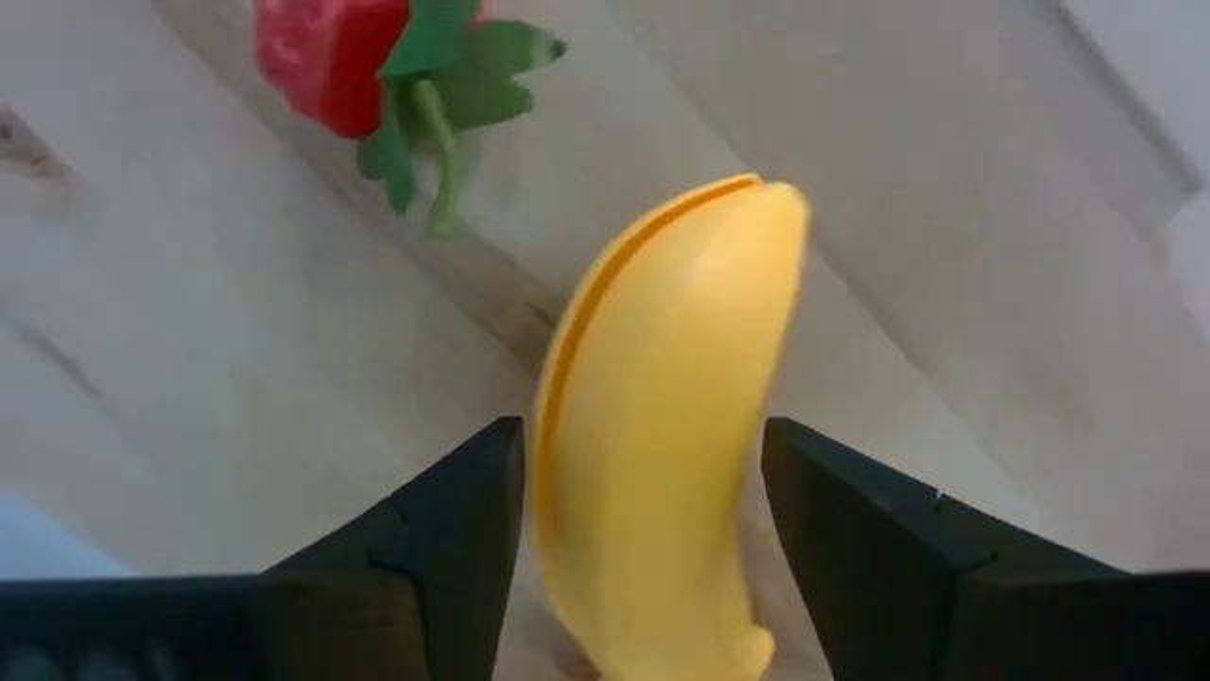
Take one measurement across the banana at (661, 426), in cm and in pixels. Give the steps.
Real size ~ 3.6 cm
Endpoints: (536, 416), (757, 434)
Apparent size = sqrt((757 - 536)**2 + (434 - 416)**2) = 222 px
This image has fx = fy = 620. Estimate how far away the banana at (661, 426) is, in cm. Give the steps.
Distance = focal length * real size / apparent size = 620 * 3.6 / 222 = 10.1 cm
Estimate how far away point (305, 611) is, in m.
0.036
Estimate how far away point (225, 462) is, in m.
0.122
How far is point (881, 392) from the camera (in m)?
0.116
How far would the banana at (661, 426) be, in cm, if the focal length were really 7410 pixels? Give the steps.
Distance = focal length * real size / apparent size = 7410 * 3.6 / 222 = 120.2 cm
